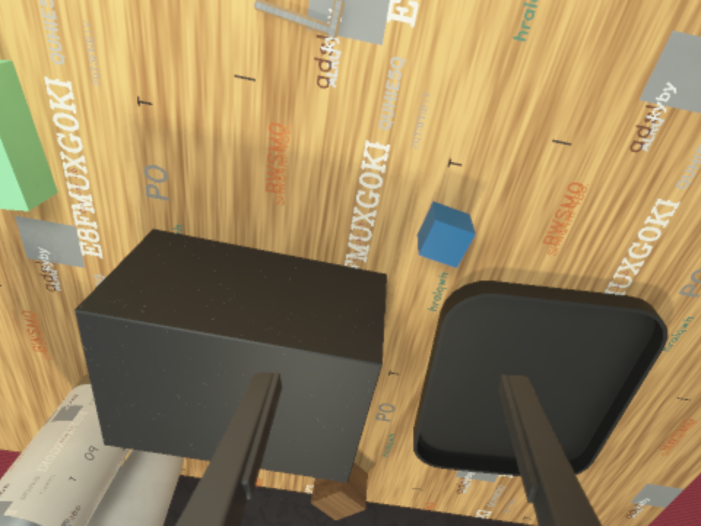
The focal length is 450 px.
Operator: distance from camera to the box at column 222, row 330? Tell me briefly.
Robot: Close to 10 inches.
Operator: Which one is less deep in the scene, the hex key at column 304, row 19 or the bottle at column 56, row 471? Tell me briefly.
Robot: the hex key
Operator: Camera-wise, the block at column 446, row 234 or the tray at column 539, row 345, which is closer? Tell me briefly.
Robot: Going with the block.
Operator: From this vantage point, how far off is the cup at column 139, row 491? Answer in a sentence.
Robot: The cup at column 139, row 491 sits about 16 inches away.
